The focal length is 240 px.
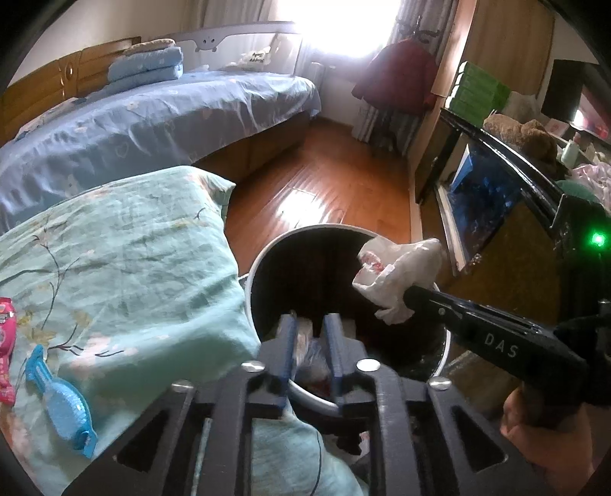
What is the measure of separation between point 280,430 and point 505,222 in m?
0.504

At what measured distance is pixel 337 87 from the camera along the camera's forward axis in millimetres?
1858

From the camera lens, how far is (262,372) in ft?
0.246

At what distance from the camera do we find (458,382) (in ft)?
1.311

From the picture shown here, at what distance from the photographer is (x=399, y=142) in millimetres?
1909

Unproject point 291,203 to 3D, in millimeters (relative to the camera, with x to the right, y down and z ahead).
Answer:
(-83, -272, 1069)

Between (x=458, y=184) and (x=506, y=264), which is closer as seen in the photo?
(x=506, y=264)

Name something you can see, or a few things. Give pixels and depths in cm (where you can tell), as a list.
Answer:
- green bedding (115, 260): 15.1 cm
- trash bin (346, 282)

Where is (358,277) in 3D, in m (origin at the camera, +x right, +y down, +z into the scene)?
(0.040, 0.013, 0.190)

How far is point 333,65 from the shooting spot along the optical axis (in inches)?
67.15

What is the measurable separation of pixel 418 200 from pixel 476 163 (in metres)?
0.447

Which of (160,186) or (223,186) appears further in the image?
(223,186)

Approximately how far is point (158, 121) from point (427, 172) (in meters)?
1.145

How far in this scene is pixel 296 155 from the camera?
4.706 feet

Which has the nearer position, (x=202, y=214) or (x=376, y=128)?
(x=202, y=214)

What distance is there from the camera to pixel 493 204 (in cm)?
46.7

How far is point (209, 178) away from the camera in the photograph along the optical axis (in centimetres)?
29.1

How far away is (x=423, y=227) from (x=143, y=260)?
0.971m
